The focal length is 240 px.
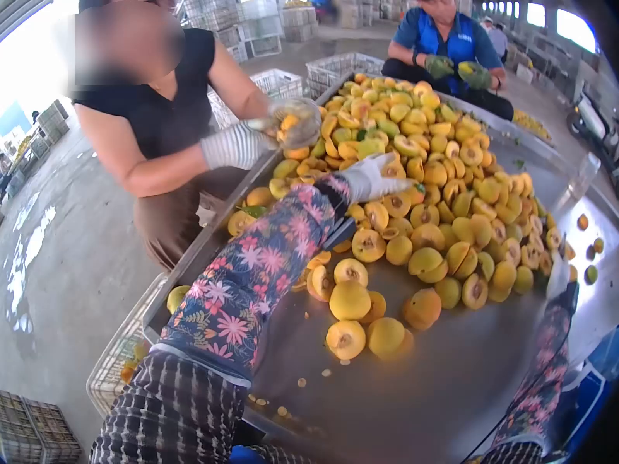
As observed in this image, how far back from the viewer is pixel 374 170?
0.38 meters

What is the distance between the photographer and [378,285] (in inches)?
17.20

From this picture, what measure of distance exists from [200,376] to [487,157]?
724 mm

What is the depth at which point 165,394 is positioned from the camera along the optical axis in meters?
0.11

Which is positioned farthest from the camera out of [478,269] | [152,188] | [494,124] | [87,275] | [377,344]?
[87,275]

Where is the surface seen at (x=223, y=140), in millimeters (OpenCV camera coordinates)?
(-148, -162, 377)

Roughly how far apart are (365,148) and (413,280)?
0.28 metres

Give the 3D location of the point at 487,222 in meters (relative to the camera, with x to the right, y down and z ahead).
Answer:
(0.350, -0.016, 0.369)

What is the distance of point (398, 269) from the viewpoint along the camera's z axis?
436 mm

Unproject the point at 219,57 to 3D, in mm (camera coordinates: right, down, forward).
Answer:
(-208, -433, 439)

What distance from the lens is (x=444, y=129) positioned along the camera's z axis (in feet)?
1.68

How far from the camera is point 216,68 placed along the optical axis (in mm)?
452

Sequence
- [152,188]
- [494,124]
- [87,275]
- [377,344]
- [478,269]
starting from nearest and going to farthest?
[377,344], [478,269], [152,188], [494,124], [87,275]

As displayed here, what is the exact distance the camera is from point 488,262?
1.149 feet

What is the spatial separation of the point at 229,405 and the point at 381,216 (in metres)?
0.39

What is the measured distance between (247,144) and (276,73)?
130.8 cm

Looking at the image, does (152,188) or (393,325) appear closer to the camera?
(393,325)

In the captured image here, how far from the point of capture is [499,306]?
34.1 cm

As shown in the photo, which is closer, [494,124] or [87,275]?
[494,124]

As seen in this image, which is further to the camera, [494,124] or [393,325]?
[494,124]

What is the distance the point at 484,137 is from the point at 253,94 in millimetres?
635

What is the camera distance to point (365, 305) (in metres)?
0.35

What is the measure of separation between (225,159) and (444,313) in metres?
0.48
